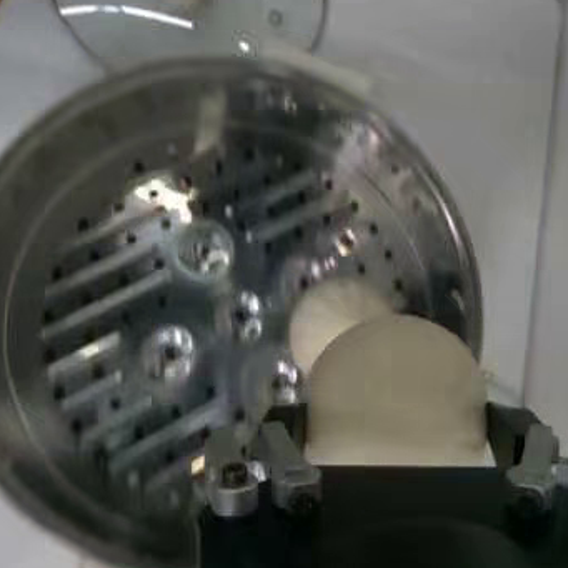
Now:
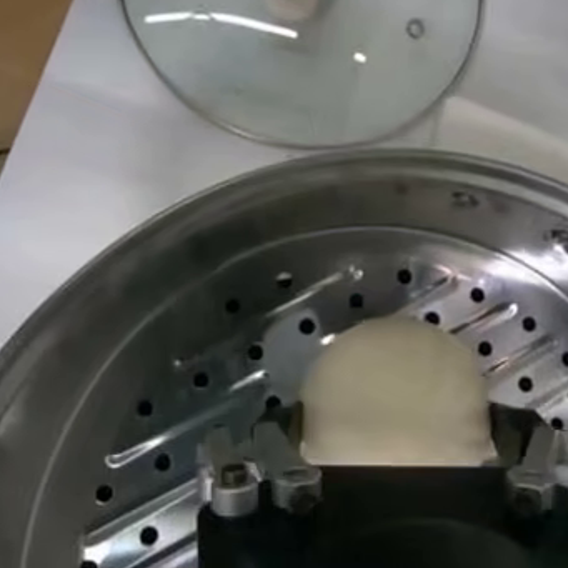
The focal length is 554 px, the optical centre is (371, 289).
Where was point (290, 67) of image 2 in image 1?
[184, 43]
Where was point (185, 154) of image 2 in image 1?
hidden
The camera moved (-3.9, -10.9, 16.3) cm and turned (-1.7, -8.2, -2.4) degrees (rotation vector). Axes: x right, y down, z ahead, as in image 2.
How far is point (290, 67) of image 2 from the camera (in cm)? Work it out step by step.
In image 1: (184, 43)
Lens distortion: small
Corrected for the turn = (184, 43) rotated by (1.7, 8.2, 2.4) degrees = (277, 26)
Disparity in y = 26 - 67 = -41 px
Pixels from centre = 26 - 289 = -263 px
Depth = (focal length * move down - pixels from centre * move ahead) / disparity = (554 * (-10.9) - (-263) * 16.3) / (-41) = (-6038.6 - (-4286.9)) / (-41) = -1751.7 / (-41) = 42.7 cm
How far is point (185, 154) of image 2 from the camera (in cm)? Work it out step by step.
In image 1: hidden, so can't triangulate
Depth by eye: about 40.7 cm
